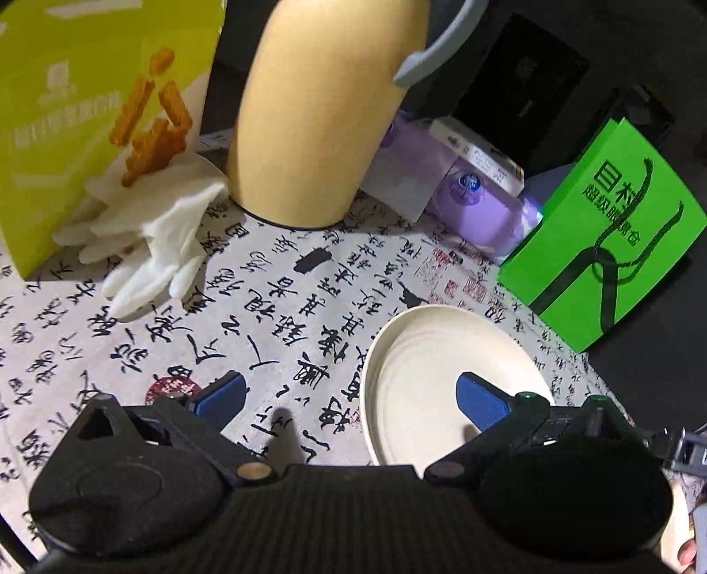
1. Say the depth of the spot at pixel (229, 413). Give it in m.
About 0.123 m
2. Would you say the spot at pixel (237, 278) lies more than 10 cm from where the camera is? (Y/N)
Y
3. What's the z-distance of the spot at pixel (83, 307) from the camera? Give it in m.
About 0.175 m
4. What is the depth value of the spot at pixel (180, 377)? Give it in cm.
About 18.2 cm
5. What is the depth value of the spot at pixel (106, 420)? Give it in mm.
About 75 mm
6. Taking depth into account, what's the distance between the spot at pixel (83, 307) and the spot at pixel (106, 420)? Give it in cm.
About 15.3 cm
